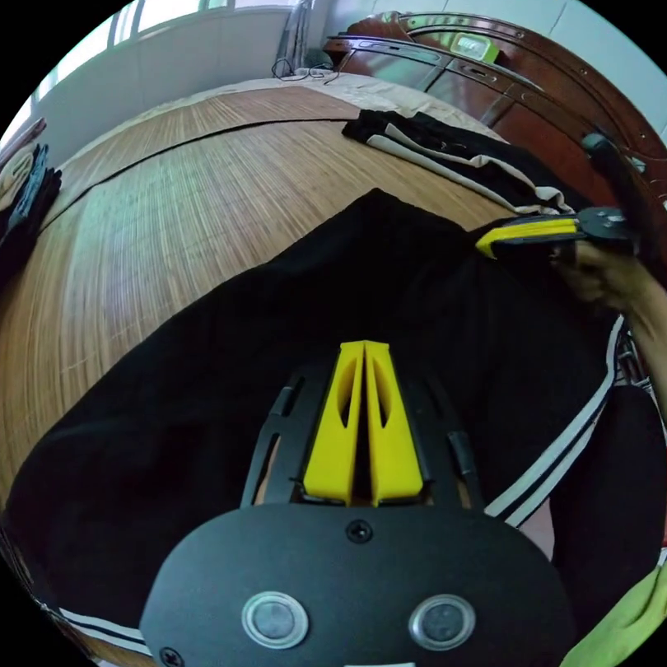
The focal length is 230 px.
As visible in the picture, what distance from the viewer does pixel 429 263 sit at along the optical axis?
0.651ft

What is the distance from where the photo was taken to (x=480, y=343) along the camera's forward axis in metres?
0.168

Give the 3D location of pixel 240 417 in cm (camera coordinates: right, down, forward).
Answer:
(-6.1, 5.3, 13.7)

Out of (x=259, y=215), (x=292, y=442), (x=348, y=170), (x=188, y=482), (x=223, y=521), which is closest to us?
(x=223, y=521)

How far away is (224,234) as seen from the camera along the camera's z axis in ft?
0.768

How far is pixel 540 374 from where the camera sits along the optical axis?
15.9 centimetres

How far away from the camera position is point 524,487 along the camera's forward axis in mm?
110

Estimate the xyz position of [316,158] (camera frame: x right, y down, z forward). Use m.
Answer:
(-0.036, -0.296, 0.333)

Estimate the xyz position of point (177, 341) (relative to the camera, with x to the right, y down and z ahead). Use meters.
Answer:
(-0.119, 0.004, 0.156)

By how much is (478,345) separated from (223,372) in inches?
7.75

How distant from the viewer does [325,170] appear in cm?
31.6

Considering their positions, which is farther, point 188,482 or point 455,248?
point 455,248

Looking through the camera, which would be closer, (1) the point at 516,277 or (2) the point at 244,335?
(2) the point at 244,335

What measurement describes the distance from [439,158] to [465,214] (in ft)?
0.654

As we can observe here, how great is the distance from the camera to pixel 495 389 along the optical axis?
15.3 centimetres

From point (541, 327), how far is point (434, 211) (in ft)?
0.727

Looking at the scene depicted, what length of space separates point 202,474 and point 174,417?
0.041 meters

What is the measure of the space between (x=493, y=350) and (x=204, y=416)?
22.7 cm

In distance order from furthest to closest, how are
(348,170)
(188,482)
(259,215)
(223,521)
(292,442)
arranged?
1. (348,170)
2. (259,215)
3. (188,482)
4. (292,442)
5. (223,521)

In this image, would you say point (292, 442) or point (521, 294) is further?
point (521, 294)

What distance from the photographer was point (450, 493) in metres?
0.051

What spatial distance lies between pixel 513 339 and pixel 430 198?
263mm

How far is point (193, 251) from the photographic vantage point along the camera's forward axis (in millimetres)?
220
